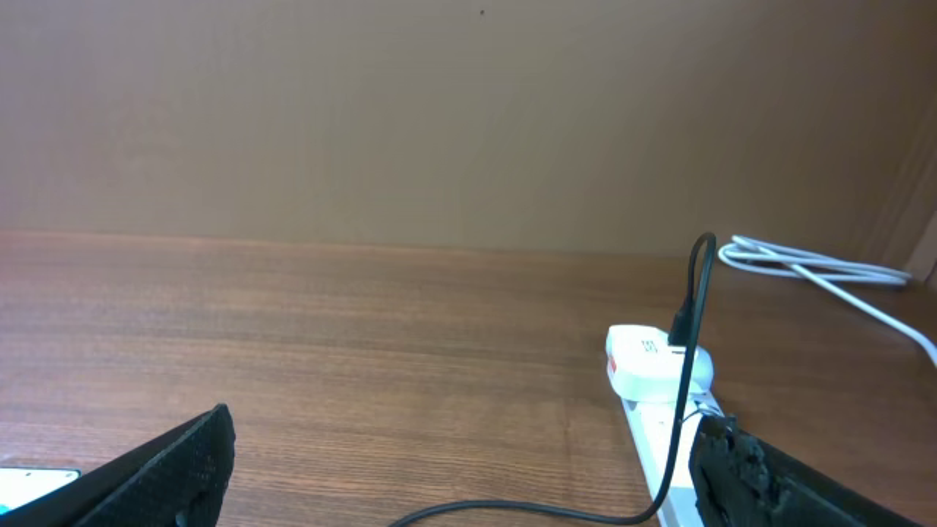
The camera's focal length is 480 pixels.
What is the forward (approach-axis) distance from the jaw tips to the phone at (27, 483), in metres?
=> Estimated 0.137 m.
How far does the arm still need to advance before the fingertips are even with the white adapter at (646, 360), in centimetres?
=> 20.6 cm more.
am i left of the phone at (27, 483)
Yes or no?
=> No.
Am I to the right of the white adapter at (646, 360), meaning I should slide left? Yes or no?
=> No.
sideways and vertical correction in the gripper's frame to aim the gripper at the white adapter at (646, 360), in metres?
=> It's 0.128 m to the right and 0.132 m down in the gripper's frame.
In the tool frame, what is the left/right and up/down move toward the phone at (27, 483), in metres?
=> To line the gripper up with the phone at (27, 483) in its own frame, it should move 0.273 m to the left and 0.177 m down.
